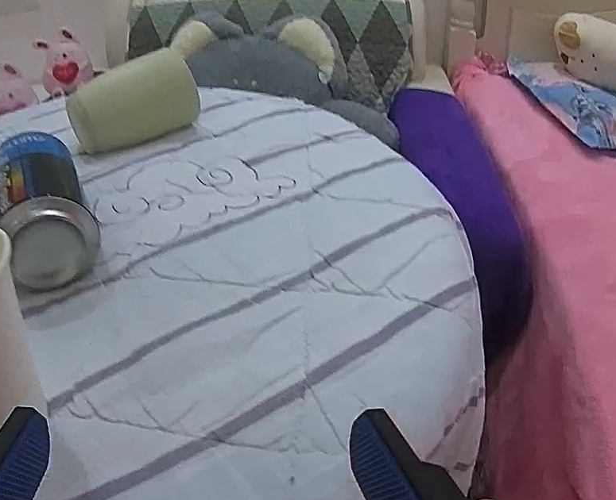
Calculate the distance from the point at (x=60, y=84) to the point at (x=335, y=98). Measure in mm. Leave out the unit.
572

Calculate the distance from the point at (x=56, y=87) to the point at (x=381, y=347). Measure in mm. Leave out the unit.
949

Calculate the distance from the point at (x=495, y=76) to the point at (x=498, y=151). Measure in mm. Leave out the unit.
400

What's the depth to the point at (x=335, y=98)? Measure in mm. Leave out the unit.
974

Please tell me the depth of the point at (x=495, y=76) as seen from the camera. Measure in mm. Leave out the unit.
1098

